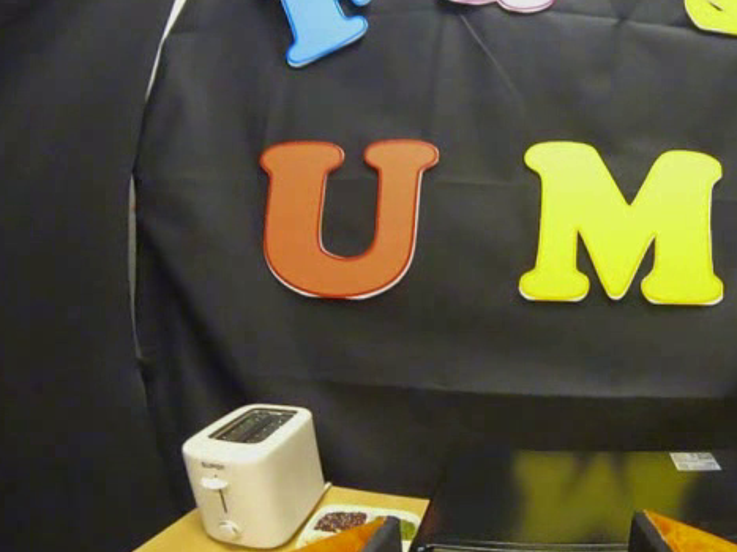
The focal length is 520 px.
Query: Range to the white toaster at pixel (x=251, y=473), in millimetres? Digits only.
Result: 548
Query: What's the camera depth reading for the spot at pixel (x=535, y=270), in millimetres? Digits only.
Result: 758
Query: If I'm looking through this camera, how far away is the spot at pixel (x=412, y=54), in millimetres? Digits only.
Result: 843
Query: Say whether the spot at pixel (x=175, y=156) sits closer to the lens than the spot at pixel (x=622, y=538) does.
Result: No.
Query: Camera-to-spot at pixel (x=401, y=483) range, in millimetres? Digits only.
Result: 803
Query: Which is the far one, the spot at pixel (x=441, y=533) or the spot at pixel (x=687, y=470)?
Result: spot at pixel (x=687, y=470)
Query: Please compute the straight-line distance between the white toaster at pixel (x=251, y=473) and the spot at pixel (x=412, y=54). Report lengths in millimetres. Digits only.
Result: 798
